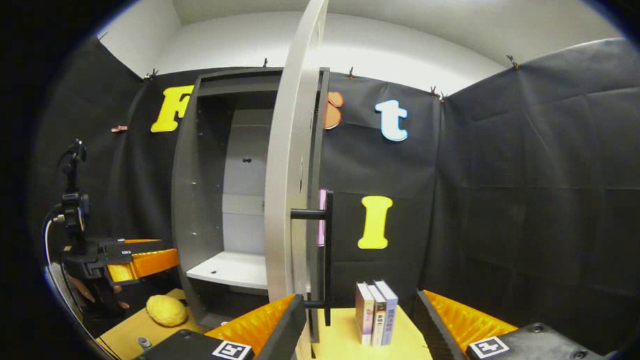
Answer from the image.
From the lens, the point at 357,129 is about 106 cm away.
The point at 244,343 lies at a distance from the point at 464,284 of about 102 cm.
A straight line from the point at 505,330 to the point at 368,63 would be 156 cm long.
The image puts the point at 505,330 at a depth of 5 cm.
In camera coordinates, the point at 368,63 has a depth of 127 cm.
The distance from the camera to the point at 379,209 is 102 cm.
